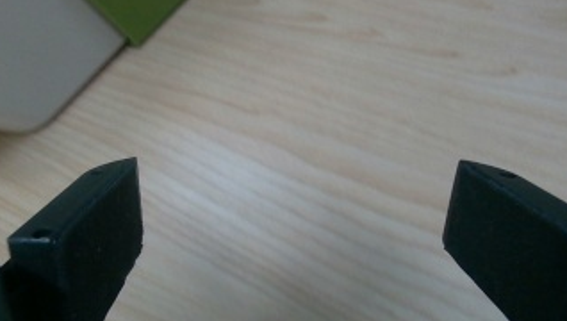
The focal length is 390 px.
the depth at point (553, 68) (centimeters)?
Answer:
Around 23.5 centimetres
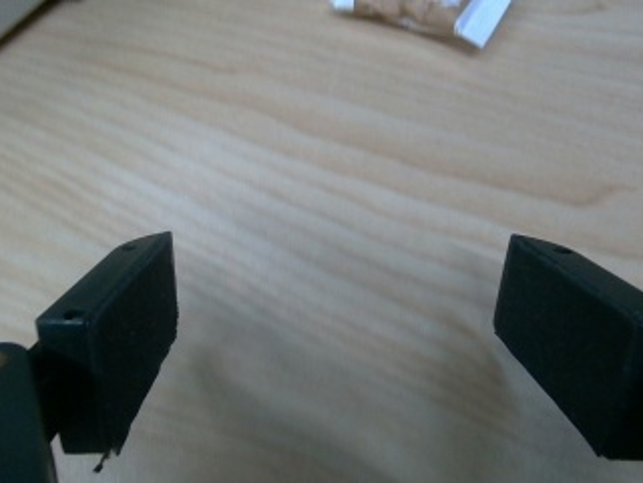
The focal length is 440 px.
the depth at point (93, 441) (centimeters)?
Answer:
Around 6.5 centimetres
